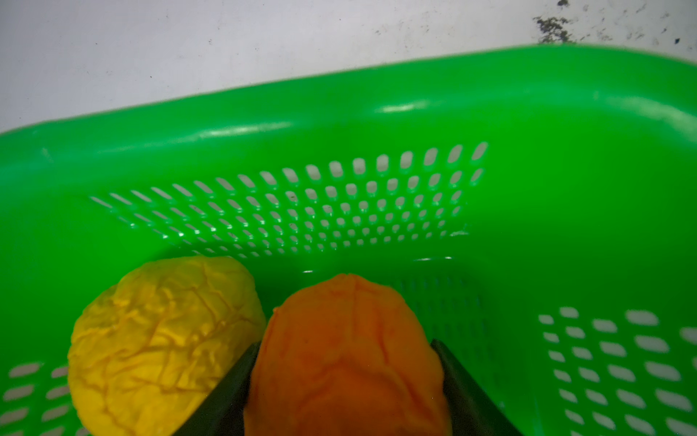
I'd like the distance from the camera to point x=135, y=311. Report lengths in centimeters. Reply in plain English.
Point x=135, y=311 sits about 8.3 cm away.
Which has the larger distance to the camera, point x=348, y=153 or point x=397, y=253? Reply in plain English.
I'd go with point x=397, y=253.
Give me the direct distance from point x=135, y=311 to point x=270, y=304. Report lengths in centimeters. Reply in plain English.
~6.9 cm
